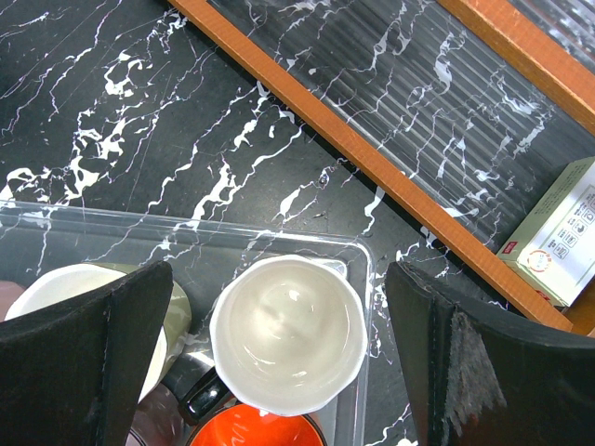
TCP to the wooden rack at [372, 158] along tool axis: 6 inches
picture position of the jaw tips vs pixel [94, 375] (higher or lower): higher
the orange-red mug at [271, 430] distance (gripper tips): 7 inches
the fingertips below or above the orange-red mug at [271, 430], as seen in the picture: above
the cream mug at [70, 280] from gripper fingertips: 5 inches
